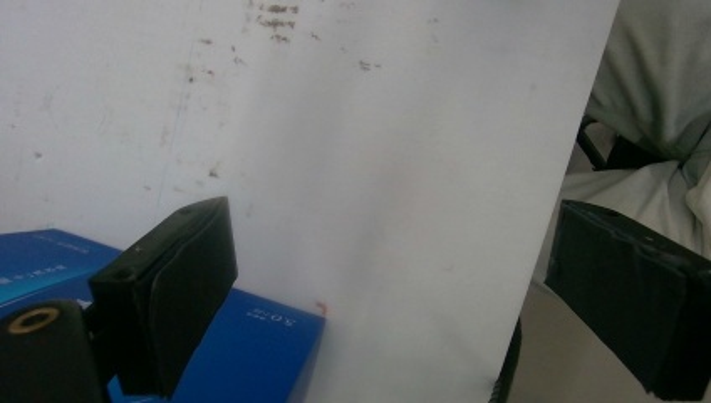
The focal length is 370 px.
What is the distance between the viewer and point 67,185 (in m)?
0.303

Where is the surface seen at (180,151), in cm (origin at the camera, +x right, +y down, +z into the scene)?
(-14.1, -4.0, 29.1)

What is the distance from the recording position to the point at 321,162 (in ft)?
0.920

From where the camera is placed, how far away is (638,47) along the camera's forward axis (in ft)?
1.213

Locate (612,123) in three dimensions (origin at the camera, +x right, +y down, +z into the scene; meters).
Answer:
(0.314, -0.096, 0.443)

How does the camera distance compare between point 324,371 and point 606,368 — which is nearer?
point 324,371

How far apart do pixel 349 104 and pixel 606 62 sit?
0.304m

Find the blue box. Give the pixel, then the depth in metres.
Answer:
(259, 353), 0.218 metres

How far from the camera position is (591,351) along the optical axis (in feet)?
3.016

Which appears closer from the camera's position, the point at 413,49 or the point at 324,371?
the point at 413,49

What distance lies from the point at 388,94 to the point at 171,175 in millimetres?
184

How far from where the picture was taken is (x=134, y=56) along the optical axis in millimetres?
290

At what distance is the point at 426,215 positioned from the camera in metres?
0.275

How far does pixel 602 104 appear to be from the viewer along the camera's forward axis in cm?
42.4

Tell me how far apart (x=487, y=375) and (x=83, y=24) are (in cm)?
42.5

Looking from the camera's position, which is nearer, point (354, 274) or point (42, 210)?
point (354, 274)

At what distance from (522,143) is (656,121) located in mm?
262

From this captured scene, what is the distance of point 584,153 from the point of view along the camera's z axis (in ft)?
2.604
